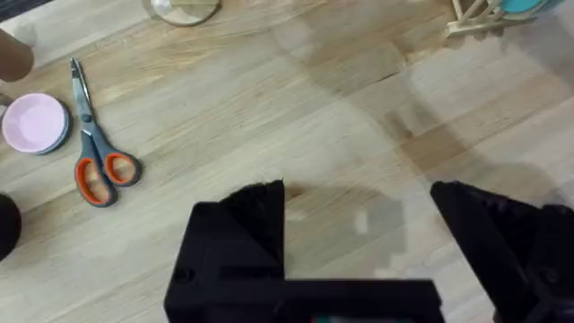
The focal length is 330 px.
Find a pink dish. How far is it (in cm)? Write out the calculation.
Pixel: (33, 123)
Edge pixels: (36, 93), (36, 153)
Span in pixels = 153 − 93 = 60 px
True span ≈ 8.0 cm
Depth = focal length × true span / span in pixels = 330 × 8.0 / 60 = 44.0 cm
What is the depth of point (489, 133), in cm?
43.2
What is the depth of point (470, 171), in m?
0.424
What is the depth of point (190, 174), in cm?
42.6
